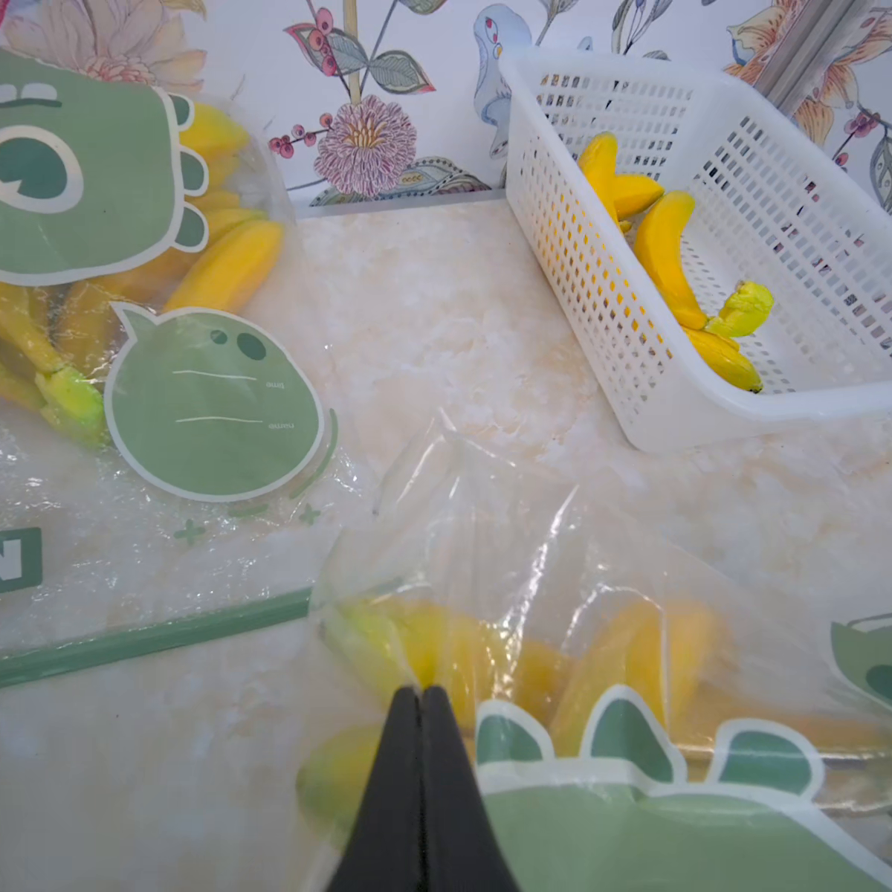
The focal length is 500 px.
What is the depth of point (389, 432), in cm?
31.8
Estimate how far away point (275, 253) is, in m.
0.357
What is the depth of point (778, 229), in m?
0.427
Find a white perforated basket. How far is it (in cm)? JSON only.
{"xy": [872, 339], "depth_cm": 37.1}
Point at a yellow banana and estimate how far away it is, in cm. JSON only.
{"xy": [233, 267], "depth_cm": 31.5}
